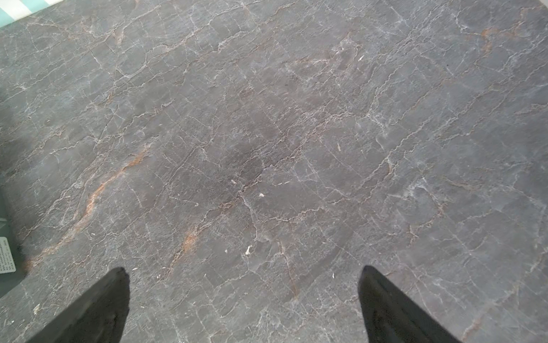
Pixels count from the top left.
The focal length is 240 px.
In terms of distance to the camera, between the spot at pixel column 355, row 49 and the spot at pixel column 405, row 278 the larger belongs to the spot at pixel column 355, row 49.
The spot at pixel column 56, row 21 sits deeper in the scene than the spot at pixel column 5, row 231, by 7.6 centimetres.
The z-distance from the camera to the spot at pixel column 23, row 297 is 20.7 centimetres.
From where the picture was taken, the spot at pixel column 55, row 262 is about 21.4 centimetres away.
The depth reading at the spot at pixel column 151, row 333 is 20.2 centimetres.
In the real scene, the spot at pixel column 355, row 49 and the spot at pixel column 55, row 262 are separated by 36.9 centimetres, point to point.
